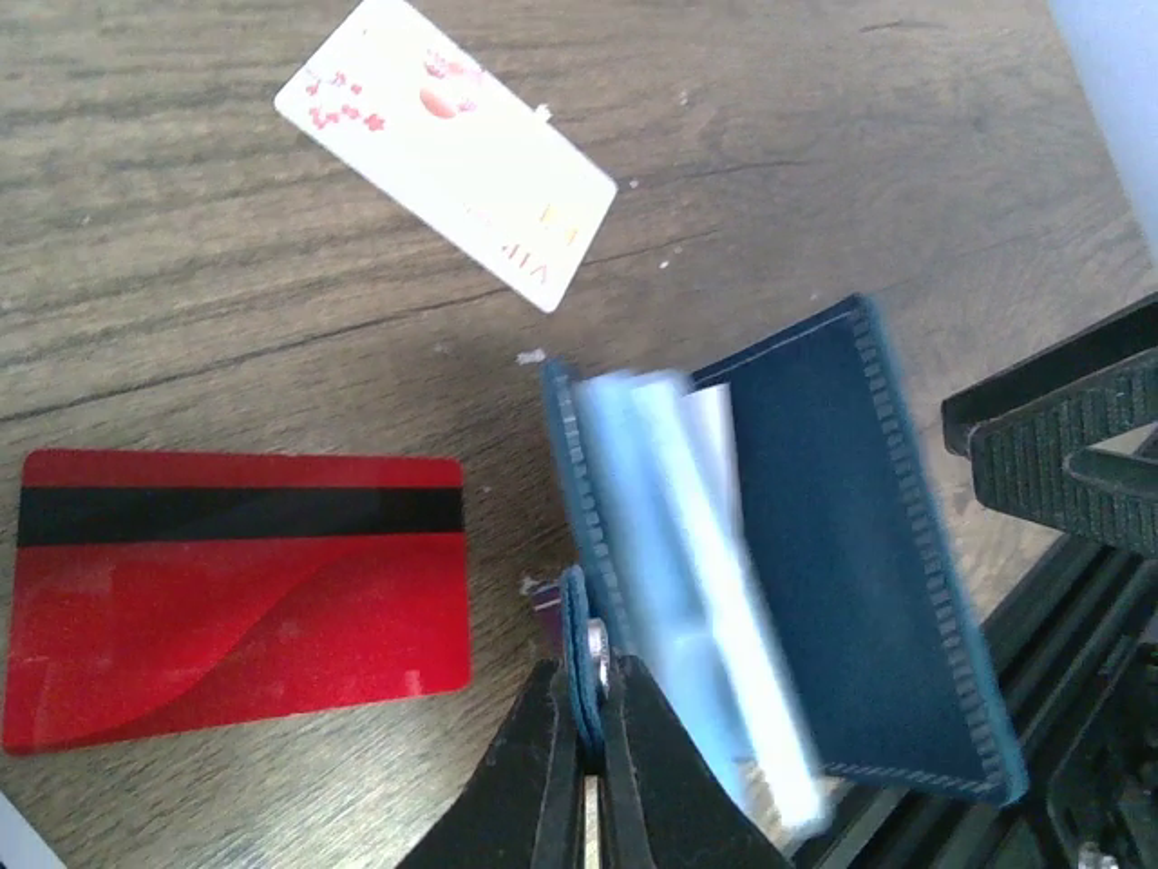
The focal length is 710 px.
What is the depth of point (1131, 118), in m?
0.48
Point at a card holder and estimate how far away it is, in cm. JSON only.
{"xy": [887, 656], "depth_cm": 15.0}
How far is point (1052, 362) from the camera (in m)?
0.17
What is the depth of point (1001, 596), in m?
0.29
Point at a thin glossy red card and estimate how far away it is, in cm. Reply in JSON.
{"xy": [199, 589], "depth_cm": 13.9}
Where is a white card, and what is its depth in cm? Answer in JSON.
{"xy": [391, 98], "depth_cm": 18.5}
